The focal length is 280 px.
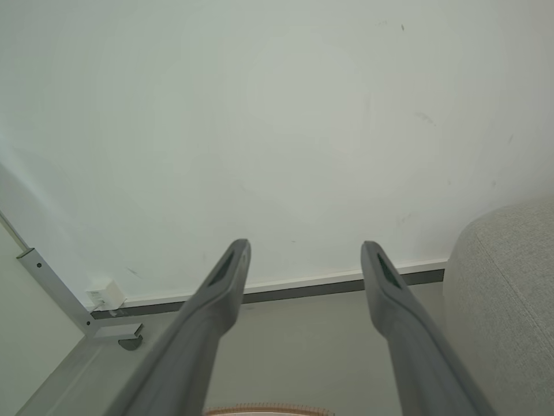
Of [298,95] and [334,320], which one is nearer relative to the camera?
[298,95]

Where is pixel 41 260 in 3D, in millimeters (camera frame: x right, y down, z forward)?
(-628, 142, 792)

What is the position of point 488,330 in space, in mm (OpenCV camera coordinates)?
(233, 135, 273)

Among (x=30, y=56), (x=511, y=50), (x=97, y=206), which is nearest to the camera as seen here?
(x=511, y=50)

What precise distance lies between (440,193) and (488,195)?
106 millimetres

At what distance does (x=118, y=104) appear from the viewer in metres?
0.689

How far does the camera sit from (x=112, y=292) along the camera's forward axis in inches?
38.06

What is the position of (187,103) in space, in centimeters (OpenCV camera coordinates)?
(-19.2, -22.5, 64.9)

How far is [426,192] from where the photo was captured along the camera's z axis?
0.605 meters

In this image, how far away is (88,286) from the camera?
1.022 m

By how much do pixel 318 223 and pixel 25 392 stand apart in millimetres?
843

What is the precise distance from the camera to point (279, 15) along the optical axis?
532 millimetres

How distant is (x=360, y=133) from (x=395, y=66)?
13.4 cm

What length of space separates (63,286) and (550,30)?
1255 millimetres

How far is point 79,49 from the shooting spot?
0.651 m

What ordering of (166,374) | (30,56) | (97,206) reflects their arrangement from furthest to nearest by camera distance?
(97,206)
(30,56)
(166,374)

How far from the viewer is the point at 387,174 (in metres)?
0.609

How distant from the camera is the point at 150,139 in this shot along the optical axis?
2.324ft

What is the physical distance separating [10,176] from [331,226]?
92.8 cm

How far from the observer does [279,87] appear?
1.927 feet

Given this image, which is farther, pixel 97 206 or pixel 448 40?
pixel 97 206

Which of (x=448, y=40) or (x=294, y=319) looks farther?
(x=294, y=319)

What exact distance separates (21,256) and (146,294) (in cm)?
34.6
